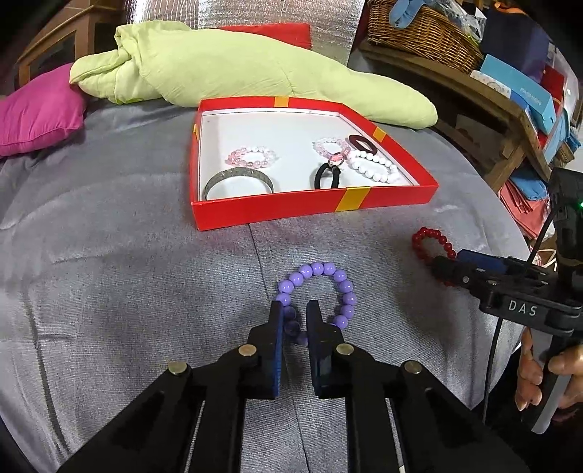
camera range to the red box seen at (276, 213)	17.9 cm.
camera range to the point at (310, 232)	18.2 cm.
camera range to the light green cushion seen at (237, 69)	28.8 cm.
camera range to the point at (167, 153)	23.5 cm.
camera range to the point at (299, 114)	33.8 cm.
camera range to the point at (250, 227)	17.6 cm.
